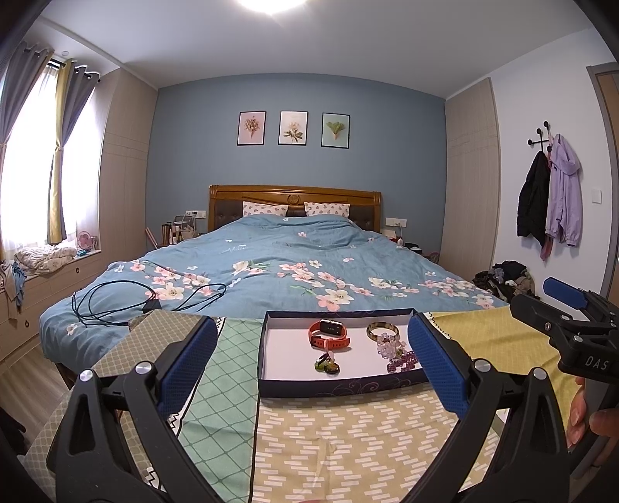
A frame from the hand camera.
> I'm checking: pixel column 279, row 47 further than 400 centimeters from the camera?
No
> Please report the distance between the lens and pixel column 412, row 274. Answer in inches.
44.0 inches
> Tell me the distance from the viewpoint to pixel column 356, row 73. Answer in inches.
82.6 inches
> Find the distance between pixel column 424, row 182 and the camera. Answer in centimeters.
246.4 centimeters
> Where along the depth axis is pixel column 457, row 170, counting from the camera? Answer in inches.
87.7 inches
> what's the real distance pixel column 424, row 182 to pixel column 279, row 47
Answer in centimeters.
213.2 centimeters
